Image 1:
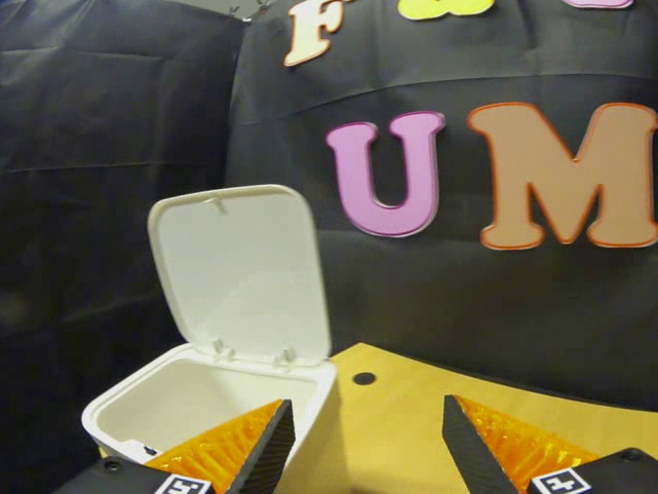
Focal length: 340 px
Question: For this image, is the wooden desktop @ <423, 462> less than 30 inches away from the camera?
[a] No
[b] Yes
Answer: [b]

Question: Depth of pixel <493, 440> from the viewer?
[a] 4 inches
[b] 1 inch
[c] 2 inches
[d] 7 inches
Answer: [a]

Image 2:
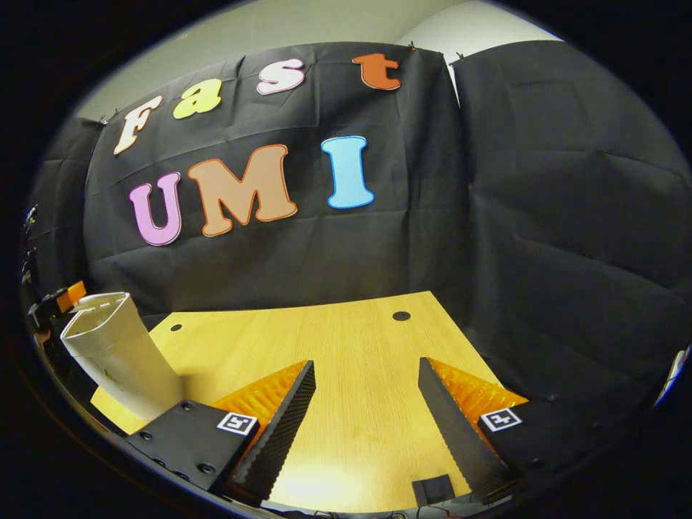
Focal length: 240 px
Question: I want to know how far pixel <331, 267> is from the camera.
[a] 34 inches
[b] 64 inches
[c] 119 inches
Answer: [a]

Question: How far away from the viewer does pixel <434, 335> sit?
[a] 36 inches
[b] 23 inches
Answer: [b]

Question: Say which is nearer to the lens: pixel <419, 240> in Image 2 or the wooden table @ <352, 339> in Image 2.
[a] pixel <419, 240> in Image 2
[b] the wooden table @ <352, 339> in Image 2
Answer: [b]

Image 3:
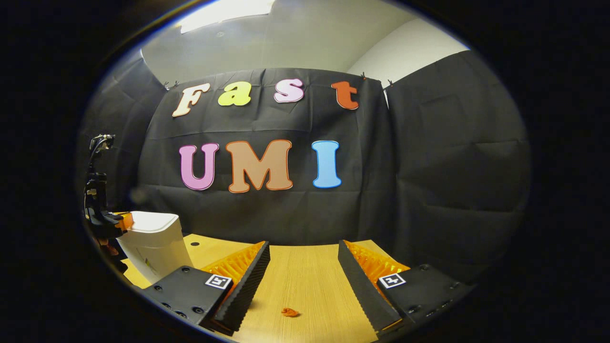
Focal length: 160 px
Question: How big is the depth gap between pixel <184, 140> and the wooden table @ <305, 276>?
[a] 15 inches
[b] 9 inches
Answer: [b]

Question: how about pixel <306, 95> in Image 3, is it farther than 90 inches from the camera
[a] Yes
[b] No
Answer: [b]

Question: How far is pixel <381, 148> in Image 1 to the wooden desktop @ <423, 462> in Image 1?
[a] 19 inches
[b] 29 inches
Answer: [b]

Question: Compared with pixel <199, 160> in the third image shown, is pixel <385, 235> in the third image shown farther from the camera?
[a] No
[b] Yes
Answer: [b]

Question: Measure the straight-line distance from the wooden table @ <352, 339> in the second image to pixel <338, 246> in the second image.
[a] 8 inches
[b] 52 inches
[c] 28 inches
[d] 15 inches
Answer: [d]

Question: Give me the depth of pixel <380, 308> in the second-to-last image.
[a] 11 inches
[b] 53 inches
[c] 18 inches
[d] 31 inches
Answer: [d]

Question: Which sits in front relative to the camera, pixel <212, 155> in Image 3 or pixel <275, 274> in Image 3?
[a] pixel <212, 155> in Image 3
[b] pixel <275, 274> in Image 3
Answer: [b]

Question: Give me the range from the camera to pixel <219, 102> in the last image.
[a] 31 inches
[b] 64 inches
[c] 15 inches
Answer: [a]

